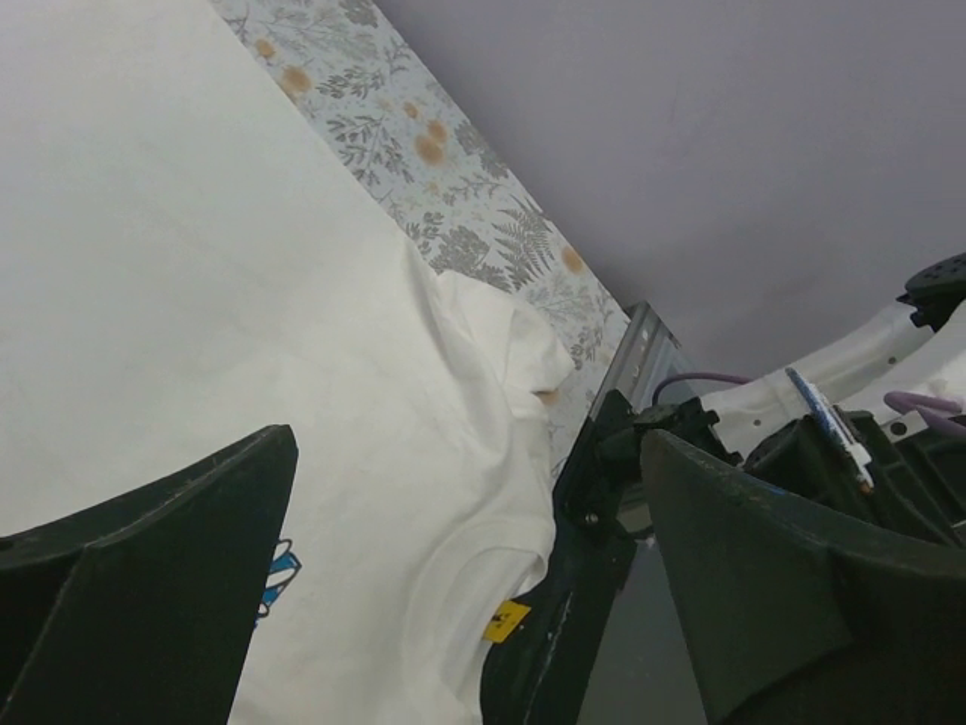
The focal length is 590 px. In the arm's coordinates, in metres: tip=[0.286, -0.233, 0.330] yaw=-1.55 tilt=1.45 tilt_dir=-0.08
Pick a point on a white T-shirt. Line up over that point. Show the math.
White T-shirt: pixel (206, 283)
Spot straight below the gripper: (157, 596)
Gap right in the picture ≈ -0.025 m (measured in the arm's xy plane; from this camera angle, the point appears right of the landing spot)
Gap up in the picture ≈ 0.223 m
Picture right, in the arm's axes = (cos(yaw), sin(yaw)) = (cos(-1.55), sin(-1.55)) = (0.021, -1.000)
Picture up, in the arm's axes = (-sin(yaw), cos(yaw)) = (1.000, 0.021)
Move = gap right · picture right + gap up · picture up = -0.025 · (0.021, -1.000) + 0.223 · (1.000, 0.021) = (0.222, 0.030) m
Goal = tip + move = (0.286, -0.233) + (0.222, 0.030) = (0.508, -0.203) m
Distance to move = √(0.222² + 0.030²) = 0.224 m
Lined up already (within 0.02 m)? 0.224 ≥ 0.02, so no
